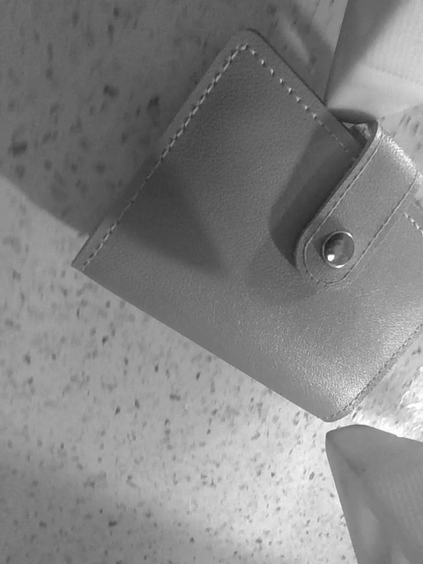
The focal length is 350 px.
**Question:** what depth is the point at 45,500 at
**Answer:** Roughly 14.1 cm.

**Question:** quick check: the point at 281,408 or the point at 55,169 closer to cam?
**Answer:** The point at 55,169.

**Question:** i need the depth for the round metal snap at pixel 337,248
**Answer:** Roughly 9.1 cm.

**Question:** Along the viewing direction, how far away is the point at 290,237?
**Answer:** Roughly 9.1 cm.

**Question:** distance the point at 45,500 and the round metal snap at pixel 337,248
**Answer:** Roughly 15.1 cm.

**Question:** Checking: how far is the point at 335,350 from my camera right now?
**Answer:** Roughly 10.8 cm.

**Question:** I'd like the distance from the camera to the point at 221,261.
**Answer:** Roughly 9.1 cm.

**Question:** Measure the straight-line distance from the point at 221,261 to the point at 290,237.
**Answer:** Roughly 1.9 cm.

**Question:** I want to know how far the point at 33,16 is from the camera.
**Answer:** Roughly 8.3 cm.

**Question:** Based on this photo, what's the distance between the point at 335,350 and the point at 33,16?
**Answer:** Roughly 12.2 cm.

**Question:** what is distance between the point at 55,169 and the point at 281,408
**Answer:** Roughly 12.0 cm.

